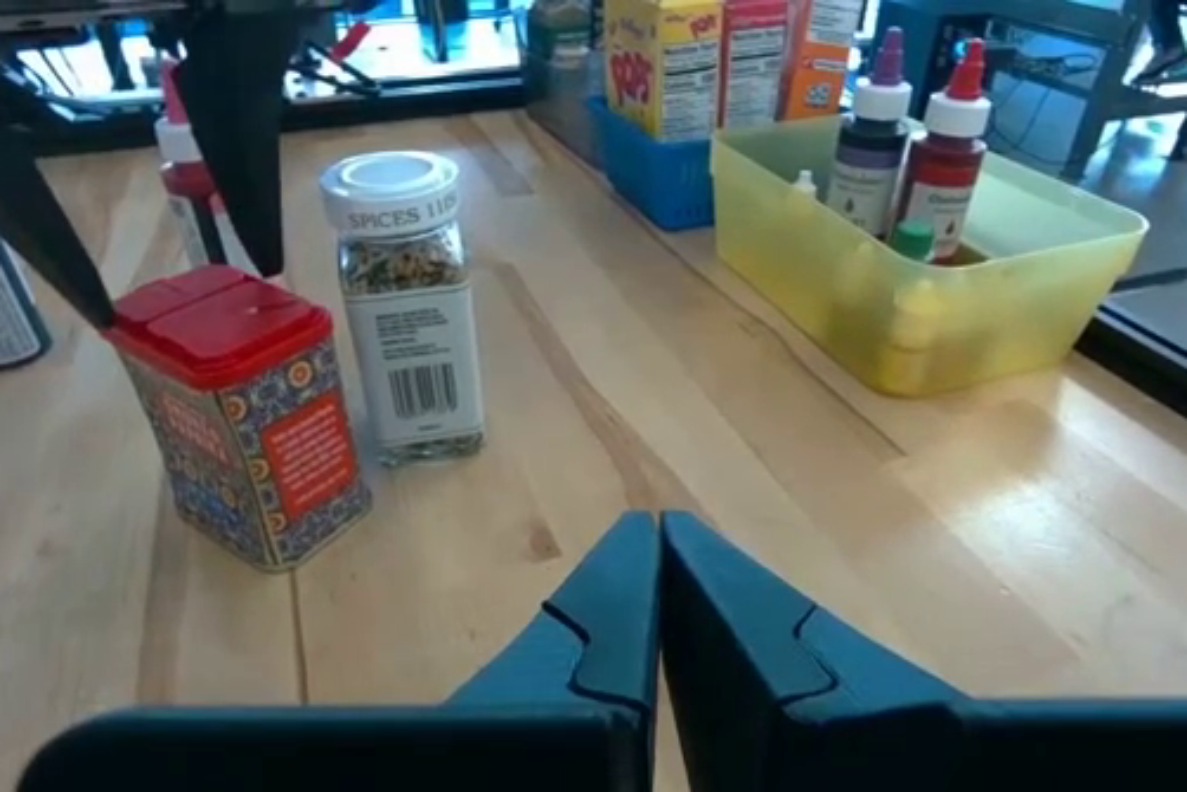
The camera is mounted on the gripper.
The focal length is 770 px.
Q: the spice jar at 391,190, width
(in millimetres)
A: approx. 42 mm
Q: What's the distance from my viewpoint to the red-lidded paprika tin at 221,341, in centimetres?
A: approx. 21.6 cm
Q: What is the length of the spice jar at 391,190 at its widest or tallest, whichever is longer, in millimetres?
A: approx. 111 mm
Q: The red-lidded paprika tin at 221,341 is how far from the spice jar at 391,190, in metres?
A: approx. 0.069 m
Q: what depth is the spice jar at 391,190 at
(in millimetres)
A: approx. 239 mm
